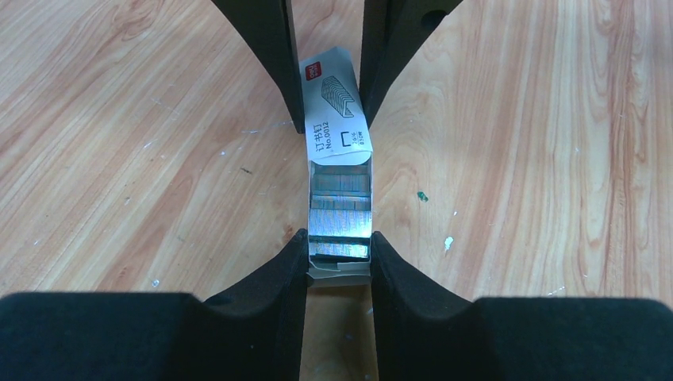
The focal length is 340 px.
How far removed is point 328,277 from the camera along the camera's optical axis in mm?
135

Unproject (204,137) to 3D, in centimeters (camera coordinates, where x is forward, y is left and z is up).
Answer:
(18.1, 7.3, 3.0)

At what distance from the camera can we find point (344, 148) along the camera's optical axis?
153 millimetres

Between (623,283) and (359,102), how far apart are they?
0.466 ft

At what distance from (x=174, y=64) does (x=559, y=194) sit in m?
0.225

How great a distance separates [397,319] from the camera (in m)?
0.066

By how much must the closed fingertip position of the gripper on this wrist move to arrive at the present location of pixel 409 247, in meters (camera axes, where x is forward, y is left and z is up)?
(0.006, -0.031, -0.006)

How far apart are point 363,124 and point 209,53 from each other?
0.389ft

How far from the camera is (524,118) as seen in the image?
0.620ft

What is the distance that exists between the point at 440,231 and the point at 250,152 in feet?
0.335

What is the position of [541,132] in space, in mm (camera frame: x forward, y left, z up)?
(185, -108, 34)

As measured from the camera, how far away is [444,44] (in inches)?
8.46

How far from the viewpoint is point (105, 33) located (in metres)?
0.217

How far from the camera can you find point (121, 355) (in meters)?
0.031

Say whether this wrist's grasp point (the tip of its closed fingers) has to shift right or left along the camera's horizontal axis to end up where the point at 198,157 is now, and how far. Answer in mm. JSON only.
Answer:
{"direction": "left", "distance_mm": 74}

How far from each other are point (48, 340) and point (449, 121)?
0.611ft

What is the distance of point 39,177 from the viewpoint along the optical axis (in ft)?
0.555

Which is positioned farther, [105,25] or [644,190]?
[105,25]

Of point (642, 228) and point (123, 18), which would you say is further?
point (123, 18)

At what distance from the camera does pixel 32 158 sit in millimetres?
174

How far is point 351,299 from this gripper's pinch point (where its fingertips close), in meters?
0.027

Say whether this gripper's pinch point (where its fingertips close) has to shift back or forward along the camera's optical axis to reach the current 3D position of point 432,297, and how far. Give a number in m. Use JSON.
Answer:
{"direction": "back", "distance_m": 0.072}

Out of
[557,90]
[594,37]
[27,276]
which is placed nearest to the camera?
[27,276]

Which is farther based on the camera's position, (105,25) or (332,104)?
(105,25)

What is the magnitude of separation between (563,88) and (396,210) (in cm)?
13.0

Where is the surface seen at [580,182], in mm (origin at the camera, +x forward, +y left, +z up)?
(171, -120, 6)

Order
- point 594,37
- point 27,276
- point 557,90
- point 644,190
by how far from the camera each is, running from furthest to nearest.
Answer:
point 594,37
point 557,90
point 644,190
point 27,276
